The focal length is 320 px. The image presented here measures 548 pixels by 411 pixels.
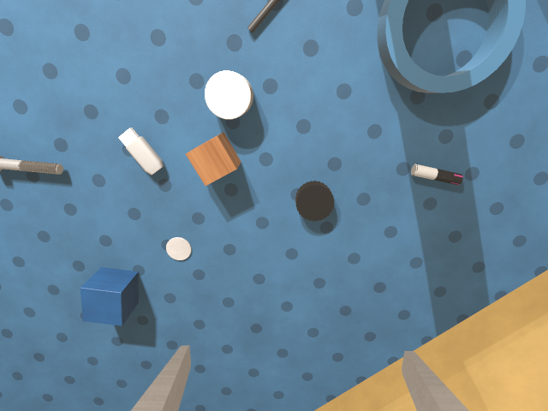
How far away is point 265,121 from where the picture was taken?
289mm

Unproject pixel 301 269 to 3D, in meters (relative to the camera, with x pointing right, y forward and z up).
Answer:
(0.029, 0.337, -0.066)

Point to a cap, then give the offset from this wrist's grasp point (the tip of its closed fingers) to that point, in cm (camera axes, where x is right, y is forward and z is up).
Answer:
(314, 200), offset (2.8, 16.3, 6.7)

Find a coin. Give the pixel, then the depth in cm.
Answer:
(178, 248), 33.1 cm

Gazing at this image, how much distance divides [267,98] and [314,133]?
0.170 feet

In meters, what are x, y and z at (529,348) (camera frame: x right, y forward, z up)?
(0.378, 0.480, -0.212)

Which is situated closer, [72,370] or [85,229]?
[85,229]

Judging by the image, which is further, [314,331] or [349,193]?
[314,331]

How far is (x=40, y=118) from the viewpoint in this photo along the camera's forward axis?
0.964ft

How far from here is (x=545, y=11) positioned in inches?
10.10

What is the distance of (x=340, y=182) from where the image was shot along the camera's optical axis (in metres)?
0.31

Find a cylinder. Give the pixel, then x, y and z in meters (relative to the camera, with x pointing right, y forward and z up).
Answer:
(229, 95), at (-0.036, 0.261, 0.088)

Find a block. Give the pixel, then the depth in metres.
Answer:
(214, 158), 0.270 metres

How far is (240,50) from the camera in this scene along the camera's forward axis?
27.2 centimetres

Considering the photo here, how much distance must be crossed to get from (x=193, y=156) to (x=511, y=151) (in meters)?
0.28

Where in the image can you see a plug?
[141, 151]

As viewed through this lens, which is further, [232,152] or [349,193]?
[349,193]

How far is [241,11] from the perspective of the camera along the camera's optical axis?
0.860 feet

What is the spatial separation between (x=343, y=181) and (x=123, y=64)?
220 mm

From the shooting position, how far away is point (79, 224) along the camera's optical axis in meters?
0.33

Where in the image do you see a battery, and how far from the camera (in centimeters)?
[437, 174], 29.0 centimeters

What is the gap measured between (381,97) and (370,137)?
0.04 m

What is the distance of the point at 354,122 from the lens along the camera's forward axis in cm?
28.8
